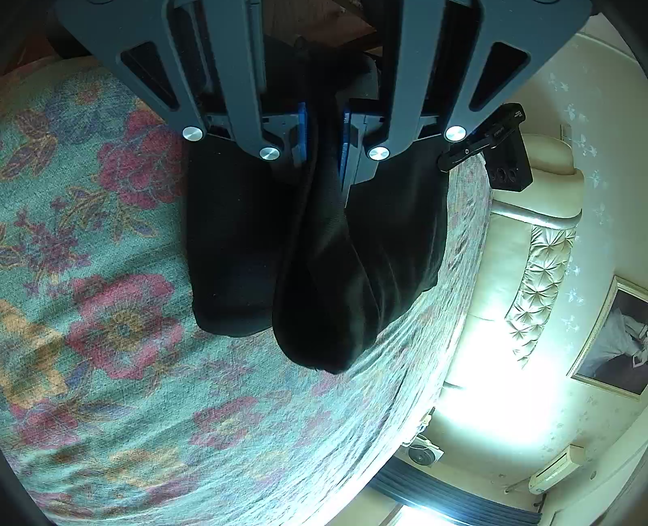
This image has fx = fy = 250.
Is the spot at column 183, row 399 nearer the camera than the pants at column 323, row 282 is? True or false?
false

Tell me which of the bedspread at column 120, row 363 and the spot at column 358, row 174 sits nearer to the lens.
the spot at column 358, row 174

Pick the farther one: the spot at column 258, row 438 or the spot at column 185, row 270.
the spot at column 258, row 438

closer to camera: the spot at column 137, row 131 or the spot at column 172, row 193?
the spot at column 137, row 131

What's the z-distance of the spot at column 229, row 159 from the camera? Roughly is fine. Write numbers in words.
eleven centimetres

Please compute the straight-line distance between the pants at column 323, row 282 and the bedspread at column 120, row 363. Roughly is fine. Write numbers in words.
fifteen centimetres

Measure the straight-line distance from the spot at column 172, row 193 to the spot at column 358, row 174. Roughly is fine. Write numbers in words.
eleven centimetres

